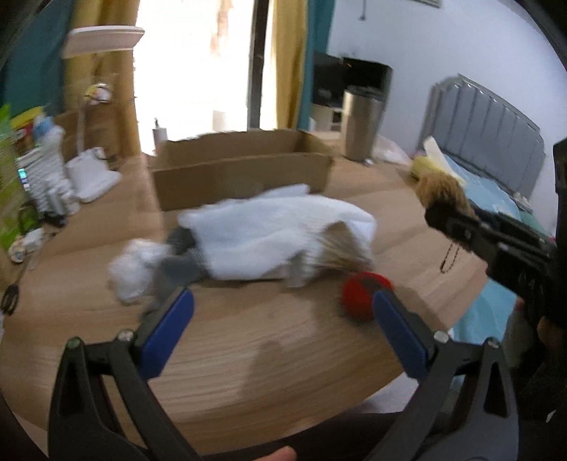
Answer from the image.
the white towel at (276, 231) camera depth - 21 cm
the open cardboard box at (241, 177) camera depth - 28 cm
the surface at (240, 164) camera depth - 26 cm
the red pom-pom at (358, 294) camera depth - 17 cm
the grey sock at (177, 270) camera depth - 18 cm
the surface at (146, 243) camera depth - 19 cm
